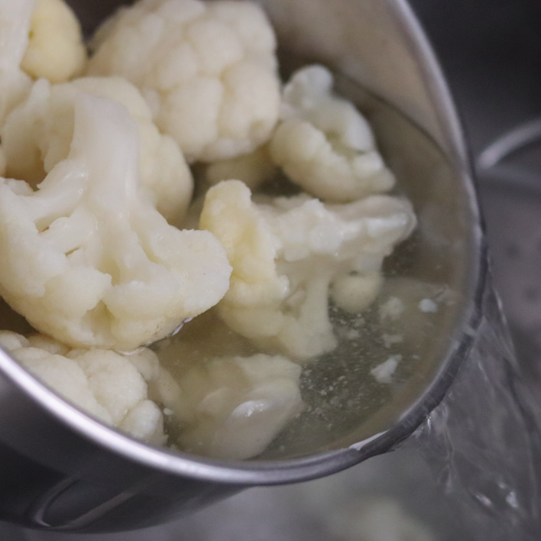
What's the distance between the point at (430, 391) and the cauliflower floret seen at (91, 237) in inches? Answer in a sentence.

My estimate is 3.4 in.

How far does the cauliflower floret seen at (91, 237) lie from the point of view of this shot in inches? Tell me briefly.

11.1 in or so.

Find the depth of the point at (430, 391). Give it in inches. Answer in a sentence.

The camera is 11.5 in from the point at (430, 391).

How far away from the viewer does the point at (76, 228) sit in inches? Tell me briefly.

10.9 in, roughly.

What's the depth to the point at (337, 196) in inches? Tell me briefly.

Somewhere near 12.8 in.

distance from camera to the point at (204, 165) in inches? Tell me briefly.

Close to 12.9 in.

